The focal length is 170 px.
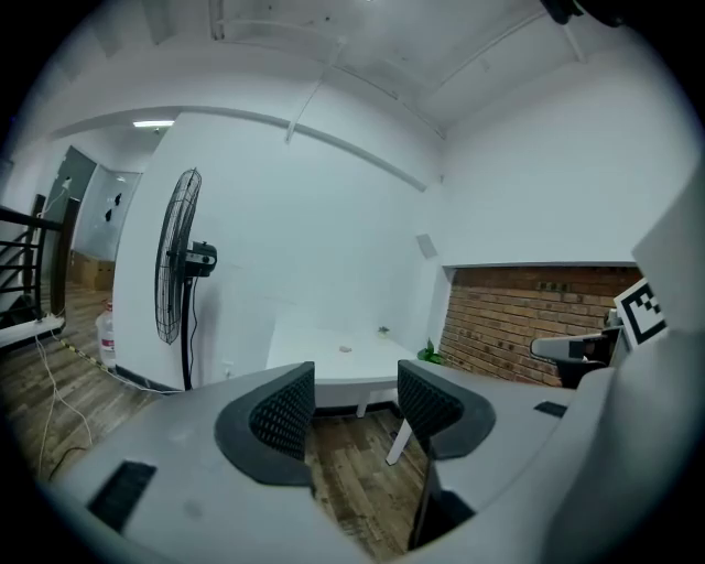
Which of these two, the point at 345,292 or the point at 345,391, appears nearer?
the point at 345,391

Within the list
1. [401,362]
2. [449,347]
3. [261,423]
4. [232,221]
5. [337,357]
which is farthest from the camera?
[449,347]

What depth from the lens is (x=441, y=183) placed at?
52.86 inches

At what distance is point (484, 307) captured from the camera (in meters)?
0.987

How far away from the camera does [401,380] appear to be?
3.40 inches

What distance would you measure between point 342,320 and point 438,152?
187.2cm

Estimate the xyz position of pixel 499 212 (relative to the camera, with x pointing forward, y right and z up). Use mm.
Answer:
(845, 960, 463)

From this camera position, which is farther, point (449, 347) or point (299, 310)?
point (449, 347)

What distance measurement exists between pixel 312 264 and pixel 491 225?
1.217 metres

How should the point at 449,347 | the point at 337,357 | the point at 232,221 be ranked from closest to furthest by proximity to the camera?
the point at 337,357 < the point at 232,221 < the point at 449,347

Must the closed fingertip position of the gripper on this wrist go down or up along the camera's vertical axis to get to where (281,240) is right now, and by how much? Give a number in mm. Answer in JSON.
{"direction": "up", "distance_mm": 301}

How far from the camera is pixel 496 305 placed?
35.82 inches

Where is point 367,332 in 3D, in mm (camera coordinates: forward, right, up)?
(1190, 96, -370)

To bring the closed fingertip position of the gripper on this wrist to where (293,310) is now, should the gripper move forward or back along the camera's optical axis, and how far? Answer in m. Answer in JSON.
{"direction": "forward", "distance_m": 0.872}

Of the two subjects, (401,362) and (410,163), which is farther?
(410,163)

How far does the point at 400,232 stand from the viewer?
1.262 meters

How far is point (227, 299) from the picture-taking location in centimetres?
82.2

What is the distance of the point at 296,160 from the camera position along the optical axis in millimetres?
921

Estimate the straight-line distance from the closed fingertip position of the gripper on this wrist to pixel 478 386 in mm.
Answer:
73

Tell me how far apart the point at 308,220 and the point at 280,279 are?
40.3 cm

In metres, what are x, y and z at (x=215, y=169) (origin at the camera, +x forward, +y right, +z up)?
(0.727, -0.856, 0.698)

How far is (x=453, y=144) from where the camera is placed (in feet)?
4.044

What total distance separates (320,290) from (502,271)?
1.236m

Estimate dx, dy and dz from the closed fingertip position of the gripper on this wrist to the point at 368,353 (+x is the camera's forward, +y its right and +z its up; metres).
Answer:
(0.702, 0.064, -0.312)

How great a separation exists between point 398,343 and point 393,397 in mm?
534

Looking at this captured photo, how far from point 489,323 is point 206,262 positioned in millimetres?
1616

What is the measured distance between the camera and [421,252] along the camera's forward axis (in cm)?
135.8
